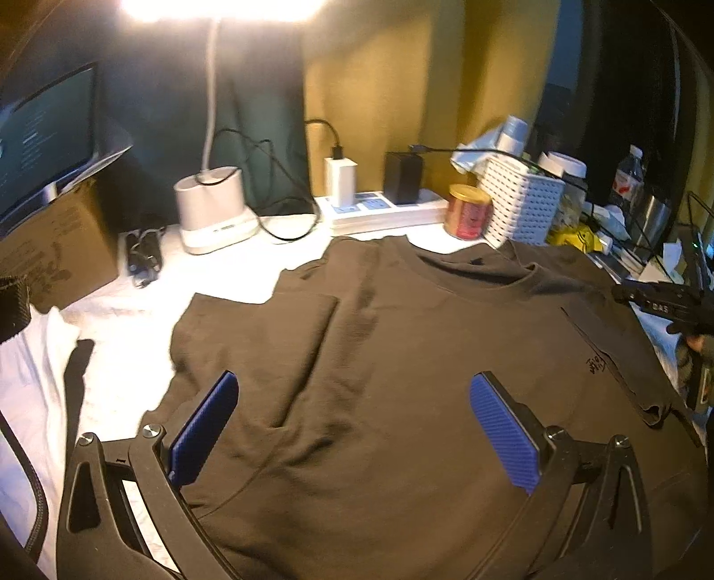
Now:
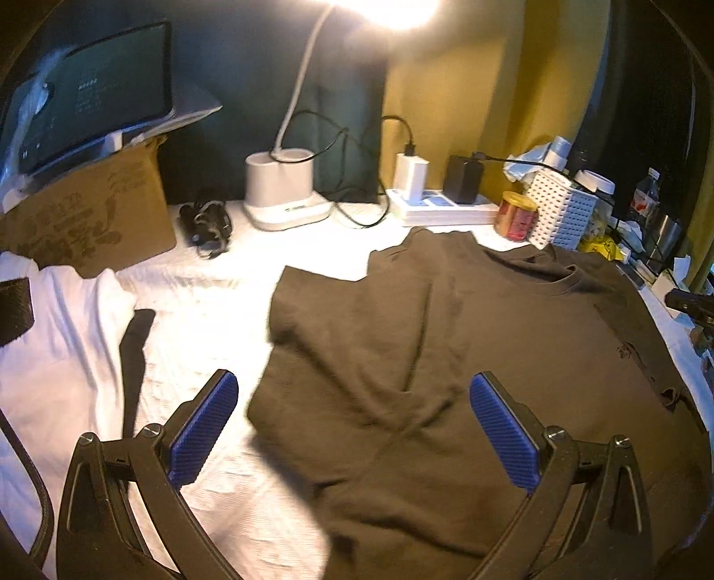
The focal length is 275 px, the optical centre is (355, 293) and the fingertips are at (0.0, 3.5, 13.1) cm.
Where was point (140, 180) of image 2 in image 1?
[77, 222]
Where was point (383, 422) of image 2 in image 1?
[248, 457]
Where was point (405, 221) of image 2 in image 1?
[334, 230]
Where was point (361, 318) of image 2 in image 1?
[255, 344]
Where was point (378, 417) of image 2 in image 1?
[243, 451]
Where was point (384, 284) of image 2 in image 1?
[286, 306]
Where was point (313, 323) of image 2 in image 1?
[204, 352]
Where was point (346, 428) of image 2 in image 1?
[220, 458]
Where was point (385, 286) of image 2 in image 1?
[287, 308]
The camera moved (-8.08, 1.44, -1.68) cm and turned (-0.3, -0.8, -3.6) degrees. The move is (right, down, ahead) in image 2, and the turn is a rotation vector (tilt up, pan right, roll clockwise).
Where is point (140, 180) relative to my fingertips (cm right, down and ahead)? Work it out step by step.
Same point in image 1: (77, 222)
Lens distortion: too large to triangulate
Depth by eye ≈ 18.6 cm
Right of the camera ≈ -20.6 cm
Down from the camera ≈ -10.9 cm
Offset = (right, down, depth) − fingertips = (-20.6, -10.9, 18.6) − (0.0, 3.5, 13.1) = (-20.6, -14.4, 5.5) cm
Between the fingers? no
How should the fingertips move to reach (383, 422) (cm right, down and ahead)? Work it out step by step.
Same point in image 1: (248, 457)
Lens distortion: too large to triangulate
Depth by eye ≈ 14.5 cm
Right of the camera ≈ 1.6 cm
Down from the camera ≈ 7.4 cm
Offset = (right, down, depth) − fingertips = (1.6, 7.4, 14.5) − (0.0, 3.5, 13.1) = (1.6, 3.9, 1.4) cm
Between the fingers? no
